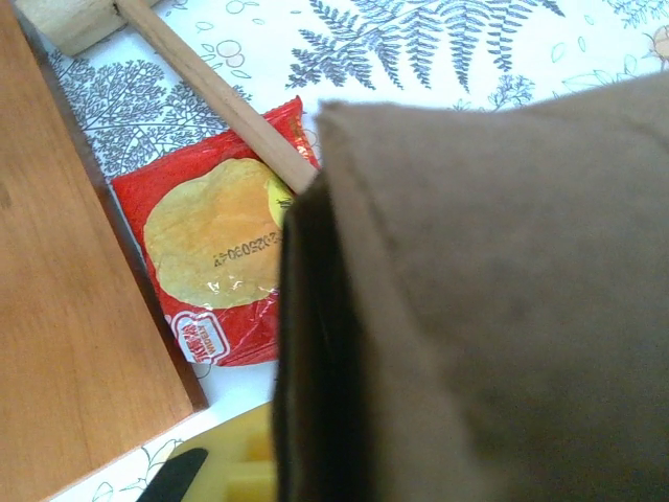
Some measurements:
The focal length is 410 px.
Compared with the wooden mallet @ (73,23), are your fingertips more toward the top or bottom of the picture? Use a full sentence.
The fingertips are closer to the bottom edge than the wooden mallet @ (73,23).
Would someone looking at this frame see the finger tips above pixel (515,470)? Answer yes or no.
Yes.
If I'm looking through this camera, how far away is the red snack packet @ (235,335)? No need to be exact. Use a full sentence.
The camera depth at the red snack packet @ (235,335) is 135 mm.
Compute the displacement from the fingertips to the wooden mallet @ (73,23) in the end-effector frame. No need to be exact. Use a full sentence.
The fingertips will meet the wooden mallet @ (73,23) after a gripper-frame move of 112 mm to the left, 84 mm up and 123 mm forward.
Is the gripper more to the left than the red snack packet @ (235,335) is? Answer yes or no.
no
